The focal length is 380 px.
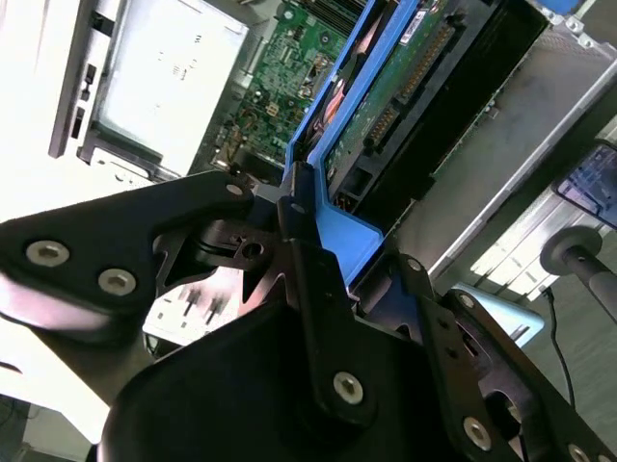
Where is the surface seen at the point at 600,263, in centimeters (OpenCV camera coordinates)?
(38.0, 4.5, 49.0)

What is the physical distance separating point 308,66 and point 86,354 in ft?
1.28

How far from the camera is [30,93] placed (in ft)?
0.90

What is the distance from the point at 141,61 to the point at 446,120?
0.24 m

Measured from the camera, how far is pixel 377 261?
0.13 meters

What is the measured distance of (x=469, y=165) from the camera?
0.41m

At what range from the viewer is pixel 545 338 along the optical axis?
1819 mm

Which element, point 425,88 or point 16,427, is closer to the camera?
point 425,88

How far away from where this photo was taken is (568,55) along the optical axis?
335 millimetres

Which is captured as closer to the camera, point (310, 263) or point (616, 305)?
point (310, 263)

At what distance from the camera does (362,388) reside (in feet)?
0.22

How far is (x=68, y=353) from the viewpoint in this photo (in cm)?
6.4

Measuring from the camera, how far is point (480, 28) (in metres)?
0.11

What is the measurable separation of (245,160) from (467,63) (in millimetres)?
349

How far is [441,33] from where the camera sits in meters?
0.12

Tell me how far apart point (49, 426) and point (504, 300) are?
2280 mm

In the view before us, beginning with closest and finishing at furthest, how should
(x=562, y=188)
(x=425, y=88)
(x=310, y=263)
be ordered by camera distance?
(x=310, y=263) < (x=425, y=88) < (x=562, y=188)

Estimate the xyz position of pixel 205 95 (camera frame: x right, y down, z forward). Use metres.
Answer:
(-0.076, -0.100, 0.284)

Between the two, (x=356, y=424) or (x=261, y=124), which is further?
(x=261, y=124)

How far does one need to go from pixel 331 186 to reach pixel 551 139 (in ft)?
0.76

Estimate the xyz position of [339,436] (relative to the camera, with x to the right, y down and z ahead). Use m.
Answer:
(0.005, 0.034, 0.062)

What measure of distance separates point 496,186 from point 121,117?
0.31 meters

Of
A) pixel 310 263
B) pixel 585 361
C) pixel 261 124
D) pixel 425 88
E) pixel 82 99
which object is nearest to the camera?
pixel 310 263
